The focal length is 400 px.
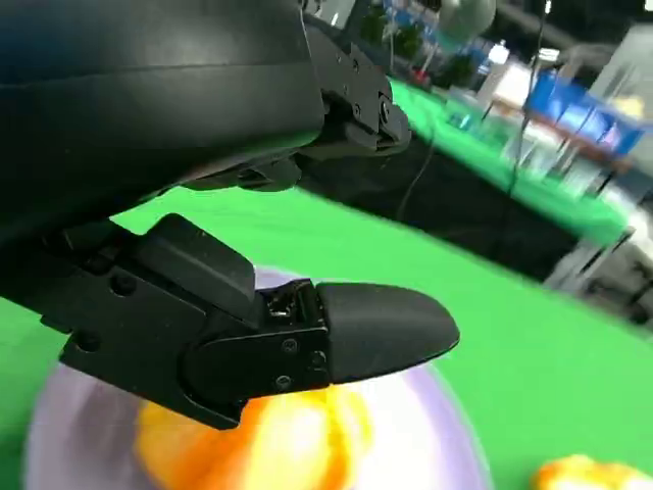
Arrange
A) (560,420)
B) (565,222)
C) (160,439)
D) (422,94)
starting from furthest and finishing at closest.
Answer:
(422,94) > (565,222) > (560,420) > (160,439)

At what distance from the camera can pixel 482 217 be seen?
810 mm

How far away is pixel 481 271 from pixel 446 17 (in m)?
1.172

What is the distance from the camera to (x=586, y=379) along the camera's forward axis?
0.359m

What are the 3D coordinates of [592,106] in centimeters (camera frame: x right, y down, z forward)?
(51.3, -27.7, 78.4)

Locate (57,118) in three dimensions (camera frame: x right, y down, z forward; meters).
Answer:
(-0.036, -0.017, 0.052)

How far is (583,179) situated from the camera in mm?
819

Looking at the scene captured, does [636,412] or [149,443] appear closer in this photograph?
[149,443]

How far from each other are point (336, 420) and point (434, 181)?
2.238 feet

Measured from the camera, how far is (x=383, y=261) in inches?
15.28

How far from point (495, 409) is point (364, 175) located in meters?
0.572

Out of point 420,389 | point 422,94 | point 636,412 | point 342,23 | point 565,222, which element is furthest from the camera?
point 342,23

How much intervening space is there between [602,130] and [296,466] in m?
0.910

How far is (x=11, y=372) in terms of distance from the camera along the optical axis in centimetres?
16.3

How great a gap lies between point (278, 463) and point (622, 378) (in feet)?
1.323

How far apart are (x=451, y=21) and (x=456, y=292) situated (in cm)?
122.9

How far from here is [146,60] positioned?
57 millimetres

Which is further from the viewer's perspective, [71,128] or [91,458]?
[91,458]

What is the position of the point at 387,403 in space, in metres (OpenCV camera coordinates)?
(0.031, 0.090, 0.229)

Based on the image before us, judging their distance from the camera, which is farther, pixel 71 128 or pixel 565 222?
pixel 565 222

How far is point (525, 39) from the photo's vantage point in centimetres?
437.9

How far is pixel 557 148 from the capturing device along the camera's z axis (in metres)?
0.801

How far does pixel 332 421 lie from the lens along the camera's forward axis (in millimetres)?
155
